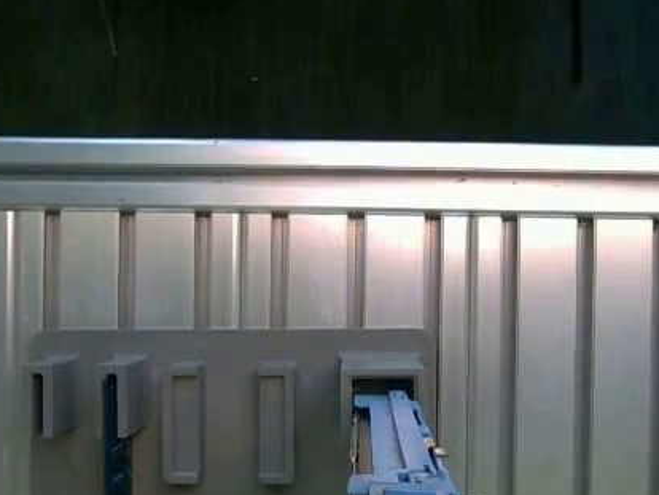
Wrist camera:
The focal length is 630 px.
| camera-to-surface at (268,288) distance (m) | 0.328 |
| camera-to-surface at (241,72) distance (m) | 1.189 |
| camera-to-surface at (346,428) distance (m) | 0.293 |
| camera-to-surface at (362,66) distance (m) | 1.178 |
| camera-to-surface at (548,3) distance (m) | 1.166 |
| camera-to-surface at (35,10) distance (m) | 1.212 |
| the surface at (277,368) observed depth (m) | 0.309 |
